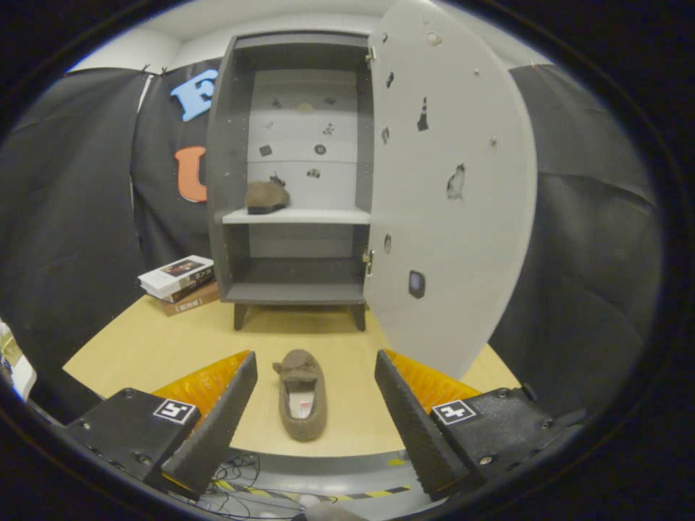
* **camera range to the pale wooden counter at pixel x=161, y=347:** 409 mm
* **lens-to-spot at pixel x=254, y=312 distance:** 678 mm
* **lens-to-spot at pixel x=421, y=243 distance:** 299 mm
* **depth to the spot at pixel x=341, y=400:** 363 mm
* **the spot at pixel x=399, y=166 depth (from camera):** 341 mm
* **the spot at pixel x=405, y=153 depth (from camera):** 315 mm
